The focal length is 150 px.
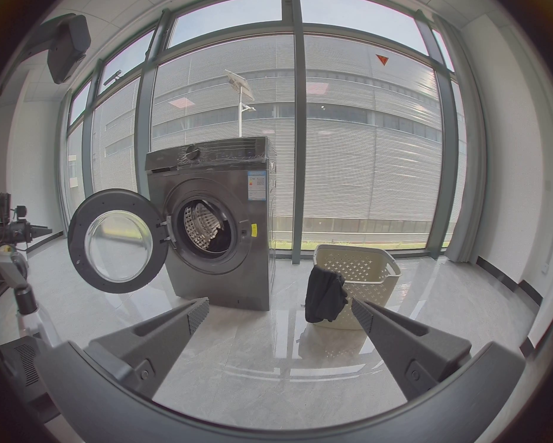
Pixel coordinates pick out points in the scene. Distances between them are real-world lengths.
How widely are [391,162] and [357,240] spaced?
739mm

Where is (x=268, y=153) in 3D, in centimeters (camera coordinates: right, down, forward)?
(-3.0, -24.4, 52.7)

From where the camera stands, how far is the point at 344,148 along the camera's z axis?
104.0 centimetres

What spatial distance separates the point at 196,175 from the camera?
55.9 centimetres

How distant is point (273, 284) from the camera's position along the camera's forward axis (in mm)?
980

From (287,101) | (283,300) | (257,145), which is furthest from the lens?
(287,101)

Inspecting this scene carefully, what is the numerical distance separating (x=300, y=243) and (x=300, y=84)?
1.160m

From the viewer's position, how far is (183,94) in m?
1.007

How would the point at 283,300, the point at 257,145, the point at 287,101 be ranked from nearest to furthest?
1. the point at 257,145
2. the point at 283,300
3. the point at 287,101

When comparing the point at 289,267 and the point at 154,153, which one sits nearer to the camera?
the point at 154,153

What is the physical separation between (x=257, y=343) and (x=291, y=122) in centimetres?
139.0

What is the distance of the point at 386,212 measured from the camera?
1.182 metres

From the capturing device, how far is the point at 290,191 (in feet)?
3.830

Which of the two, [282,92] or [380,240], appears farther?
[380,240]

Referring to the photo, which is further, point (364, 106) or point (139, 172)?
point (139, 172)

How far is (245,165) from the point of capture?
0.535 m

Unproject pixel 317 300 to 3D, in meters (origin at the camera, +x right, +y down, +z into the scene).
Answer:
(0.160, 0.307, 0.547)

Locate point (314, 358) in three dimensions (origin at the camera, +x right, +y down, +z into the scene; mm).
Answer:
(158, 572, 498)

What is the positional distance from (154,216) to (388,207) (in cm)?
163.3

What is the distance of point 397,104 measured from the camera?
87.1 cm

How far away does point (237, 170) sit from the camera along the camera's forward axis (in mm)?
543

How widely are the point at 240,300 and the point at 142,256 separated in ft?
1.682

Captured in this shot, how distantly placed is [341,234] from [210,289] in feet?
3.605
